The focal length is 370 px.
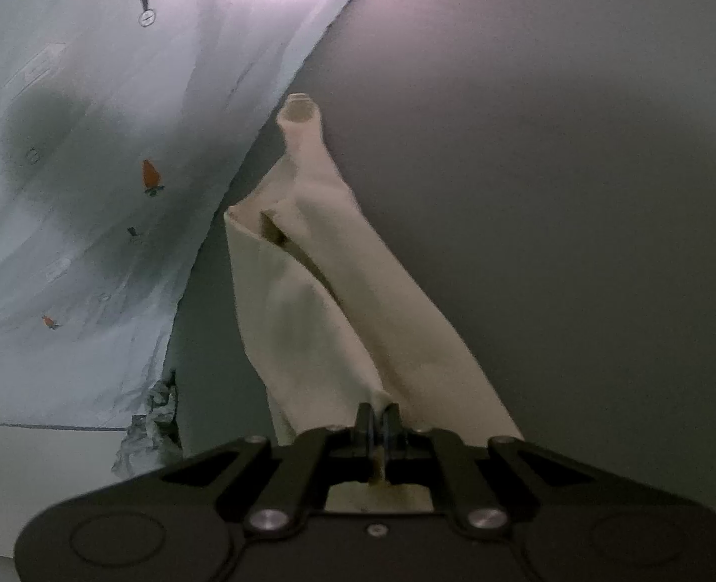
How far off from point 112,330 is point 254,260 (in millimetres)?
710

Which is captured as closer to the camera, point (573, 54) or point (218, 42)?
point (573, 54)

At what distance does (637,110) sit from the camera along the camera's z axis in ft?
0.374

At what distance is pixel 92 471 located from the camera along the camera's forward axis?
0.658 m

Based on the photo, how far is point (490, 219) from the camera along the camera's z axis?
0.172 m

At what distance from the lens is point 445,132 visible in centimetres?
21.3

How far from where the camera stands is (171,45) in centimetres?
40.0

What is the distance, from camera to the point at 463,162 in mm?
195

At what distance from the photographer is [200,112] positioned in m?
0.499

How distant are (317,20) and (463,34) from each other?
353 mm

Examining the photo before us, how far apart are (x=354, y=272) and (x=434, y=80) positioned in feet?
0.515

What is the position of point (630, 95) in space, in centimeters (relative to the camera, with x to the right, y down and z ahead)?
(11.9, -9.2, 11.7)

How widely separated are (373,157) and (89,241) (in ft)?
1.939

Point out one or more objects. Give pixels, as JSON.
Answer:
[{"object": "cream garment", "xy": [322, 293]}]

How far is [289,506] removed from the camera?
2.22 inches

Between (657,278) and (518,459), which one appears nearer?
(518,459)

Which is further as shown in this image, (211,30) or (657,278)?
(211,30)

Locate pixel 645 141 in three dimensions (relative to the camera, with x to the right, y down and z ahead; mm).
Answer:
(117, -66, 111)
